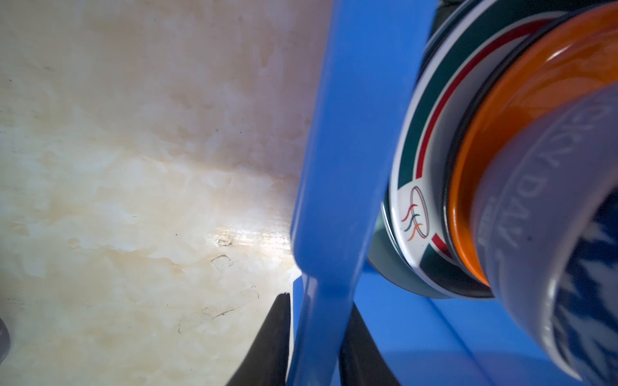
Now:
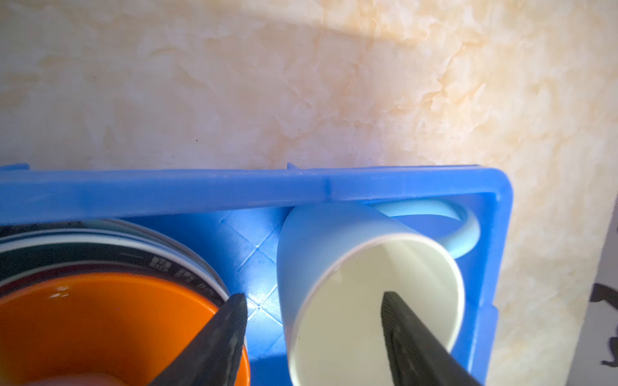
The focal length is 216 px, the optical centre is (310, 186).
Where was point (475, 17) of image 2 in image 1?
out of view
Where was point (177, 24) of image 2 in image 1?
out of view
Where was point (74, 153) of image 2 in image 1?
out of view
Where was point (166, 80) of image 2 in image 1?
out of view
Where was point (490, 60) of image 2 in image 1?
out of view
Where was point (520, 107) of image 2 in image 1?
out of view
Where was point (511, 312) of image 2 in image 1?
out of view
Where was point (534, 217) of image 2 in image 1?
out of view
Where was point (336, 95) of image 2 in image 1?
out of view
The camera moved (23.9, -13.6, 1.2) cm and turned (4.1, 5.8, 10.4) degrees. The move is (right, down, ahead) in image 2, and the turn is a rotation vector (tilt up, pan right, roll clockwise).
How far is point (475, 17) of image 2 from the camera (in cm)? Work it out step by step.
In image 1: out of view, so can't triangulate
Depth by eye: about 19.9 cm
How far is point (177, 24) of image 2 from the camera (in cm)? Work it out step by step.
In image 1: out of view, so can't triangulate
Depth by eye: about 13.9 cm
